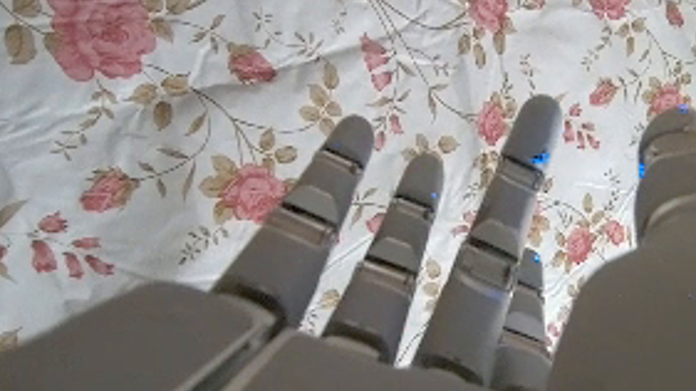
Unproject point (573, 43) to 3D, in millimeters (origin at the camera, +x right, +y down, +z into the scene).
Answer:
(296, -187, 690)

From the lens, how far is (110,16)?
0.563 m

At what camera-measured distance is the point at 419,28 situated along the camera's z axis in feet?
2.078

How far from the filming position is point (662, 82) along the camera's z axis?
2.403 feet

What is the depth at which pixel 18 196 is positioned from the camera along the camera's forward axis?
0.553 m

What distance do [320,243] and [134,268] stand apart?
0.482 metres

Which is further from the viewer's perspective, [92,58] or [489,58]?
[489,58]

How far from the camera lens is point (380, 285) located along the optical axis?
0.437ft

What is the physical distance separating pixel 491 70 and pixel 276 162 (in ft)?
0.887

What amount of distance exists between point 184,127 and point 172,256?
11.4 cm

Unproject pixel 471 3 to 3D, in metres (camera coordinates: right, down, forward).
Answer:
(0.148, -0.207, 0.646)

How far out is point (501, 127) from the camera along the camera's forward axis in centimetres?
66.4

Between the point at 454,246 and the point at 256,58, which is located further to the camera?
the point at 454,246

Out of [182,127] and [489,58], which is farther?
[489,58]

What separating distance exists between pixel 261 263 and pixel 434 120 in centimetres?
54.7

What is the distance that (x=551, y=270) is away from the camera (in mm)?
702

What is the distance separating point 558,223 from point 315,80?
1.159 feet

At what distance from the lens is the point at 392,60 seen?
0.632 metres

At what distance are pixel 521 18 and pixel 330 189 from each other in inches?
23.42

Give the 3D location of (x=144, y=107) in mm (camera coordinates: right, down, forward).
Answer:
(-176, -72, 579)

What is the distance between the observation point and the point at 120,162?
574mm
